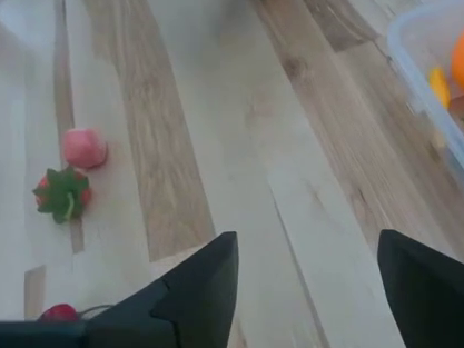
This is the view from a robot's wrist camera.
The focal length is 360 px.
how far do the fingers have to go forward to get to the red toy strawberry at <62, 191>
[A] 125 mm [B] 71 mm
A
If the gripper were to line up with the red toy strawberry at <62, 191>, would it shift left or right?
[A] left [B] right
A
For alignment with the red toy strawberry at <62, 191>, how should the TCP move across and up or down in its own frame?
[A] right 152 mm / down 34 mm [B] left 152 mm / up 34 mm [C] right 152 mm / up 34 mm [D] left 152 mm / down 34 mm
D
